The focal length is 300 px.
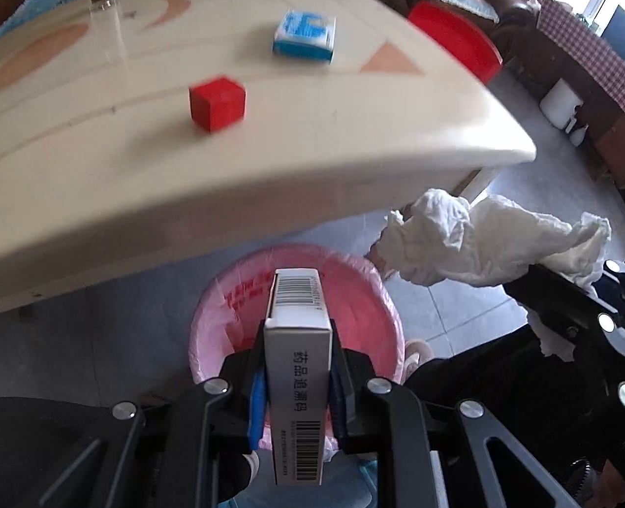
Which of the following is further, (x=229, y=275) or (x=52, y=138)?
(x=229, y=275)

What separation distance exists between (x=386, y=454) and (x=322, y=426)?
43 millimetres

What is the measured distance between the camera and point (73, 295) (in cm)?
53.1

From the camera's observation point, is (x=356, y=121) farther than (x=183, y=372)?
No

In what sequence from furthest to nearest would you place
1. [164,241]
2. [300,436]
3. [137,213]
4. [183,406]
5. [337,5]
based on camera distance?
[337,5] > [164,241] > [137,213] > [300,436] > [183,406]

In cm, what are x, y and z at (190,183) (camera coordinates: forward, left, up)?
(17.5, 7.6, 4.4)

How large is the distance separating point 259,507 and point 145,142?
624 mm

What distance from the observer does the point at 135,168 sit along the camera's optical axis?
0.568 ft

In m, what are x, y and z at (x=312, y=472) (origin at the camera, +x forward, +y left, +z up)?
(0.101, -0.001, -0.090)

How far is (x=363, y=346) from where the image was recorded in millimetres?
432

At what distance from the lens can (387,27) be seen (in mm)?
359

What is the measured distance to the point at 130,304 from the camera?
0.557m

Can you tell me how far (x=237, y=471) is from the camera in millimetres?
360

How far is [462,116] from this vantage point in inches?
10.75

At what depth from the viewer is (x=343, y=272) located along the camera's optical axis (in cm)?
39.7

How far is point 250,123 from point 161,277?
503 mm

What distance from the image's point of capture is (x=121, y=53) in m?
0.235

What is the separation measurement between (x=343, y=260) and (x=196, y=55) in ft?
0.977

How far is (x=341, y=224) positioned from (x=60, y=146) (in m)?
0.625

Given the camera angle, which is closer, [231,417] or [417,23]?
[231,417]

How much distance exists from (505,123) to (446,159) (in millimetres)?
155

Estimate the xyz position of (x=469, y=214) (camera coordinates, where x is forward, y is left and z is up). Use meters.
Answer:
(0.097, -0.056, 0.014)

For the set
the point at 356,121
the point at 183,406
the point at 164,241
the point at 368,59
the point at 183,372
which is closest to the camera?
the point at 183,406
